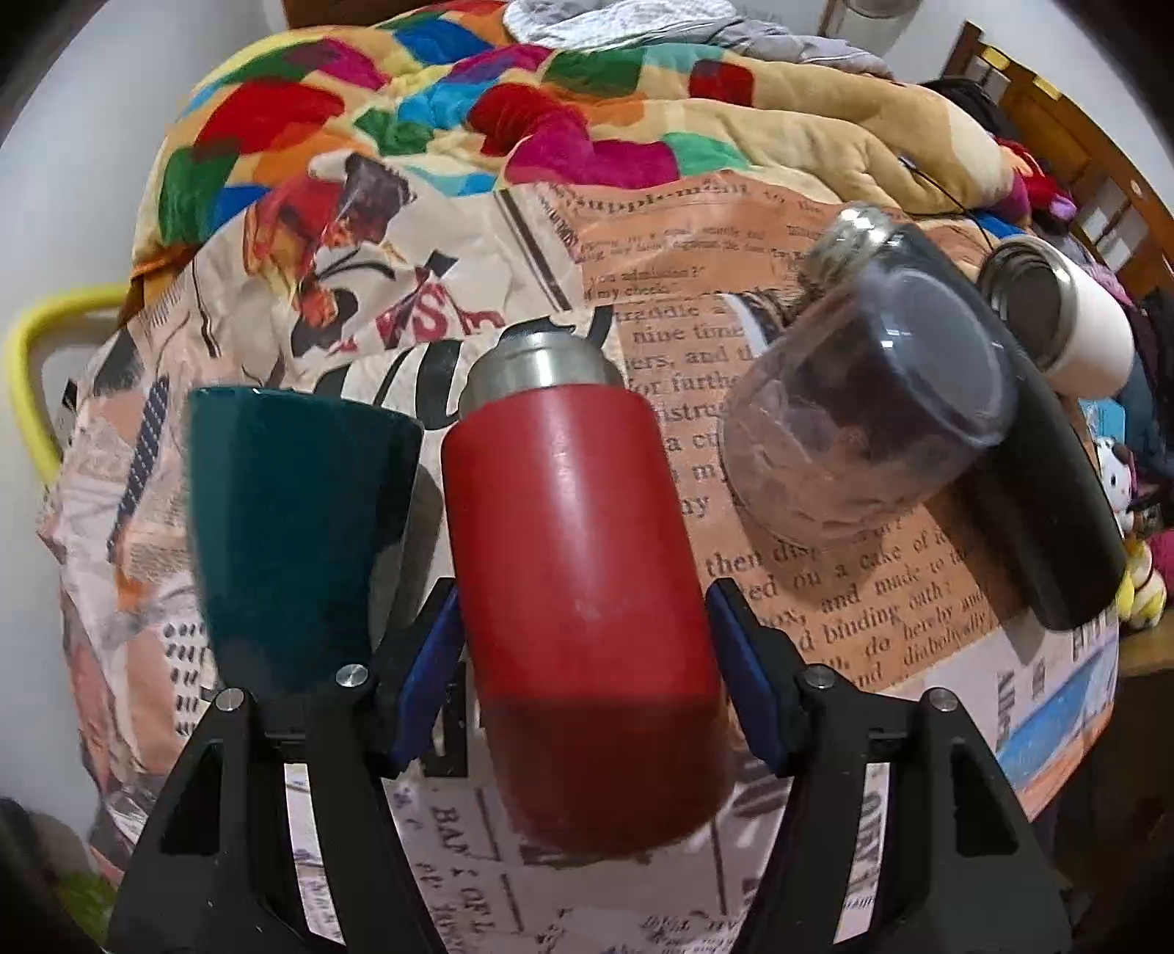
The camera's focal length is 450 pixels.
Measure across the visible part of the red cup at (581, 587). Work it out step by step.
True size ≈ 5.4 cm
Opposite edges: (460, 616), (694, 562)
Size in pixels = sqrt((694 - 460)^2 + (616 - 562)^2) = 240 px
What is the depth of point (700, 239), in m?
0.292
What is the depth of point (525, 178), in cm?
29.5
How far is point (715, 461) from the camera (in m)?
0.152
